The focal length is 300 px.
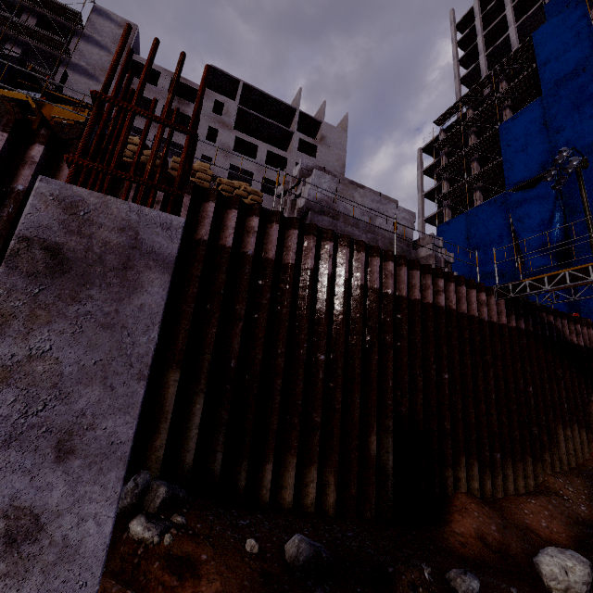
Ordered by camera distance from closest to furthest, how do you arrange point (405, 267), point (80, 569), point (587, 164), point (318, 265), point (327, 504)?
point (80, 569)
point (327, 504)
point (318, 265)
point (405, 267)
point (587, 164)

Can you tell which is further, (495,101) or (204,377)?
(495,101)

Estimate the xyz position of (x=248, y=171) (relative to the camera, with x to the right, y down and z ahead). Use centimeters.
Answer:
(-566, -1478, 3516)

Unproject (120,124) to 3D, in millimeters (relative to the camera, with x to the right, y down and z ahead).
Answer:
(-1170, -1145, 1976)

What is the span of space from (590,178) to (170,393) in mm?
32186

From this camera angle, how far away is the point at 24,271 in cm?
118

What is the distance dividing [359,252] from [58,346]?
738cm

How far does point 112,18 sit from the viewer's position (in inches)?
1252

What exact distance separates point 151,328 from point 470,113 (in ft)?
157

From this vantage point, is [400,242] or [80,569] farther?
[400,242]

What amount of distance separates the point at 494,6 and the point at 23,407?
66.8 meters

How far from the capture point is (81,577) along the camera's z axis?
41.5 inches

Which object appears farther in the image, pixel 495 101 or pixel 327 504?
pixel 495 101

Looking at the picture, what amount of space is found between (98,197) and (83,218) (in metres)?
0.12

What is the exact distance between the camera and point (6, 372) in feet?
3.58

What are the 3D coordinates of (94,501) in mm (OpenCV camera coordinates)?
(-761, 772, 1115)

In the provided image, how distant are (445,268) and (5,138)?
11.6m

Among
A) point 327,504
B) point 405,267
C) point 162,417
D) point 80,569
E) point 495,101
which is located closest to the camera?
point 80,569

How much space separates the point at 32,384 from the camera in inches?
43.8

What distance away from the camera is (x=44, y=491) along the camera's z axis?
1.06 metres

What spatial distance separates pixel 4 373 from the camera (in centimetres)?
109

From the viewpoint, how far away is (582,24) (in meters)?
25.6

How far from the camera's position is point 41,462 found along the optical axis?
1.08m
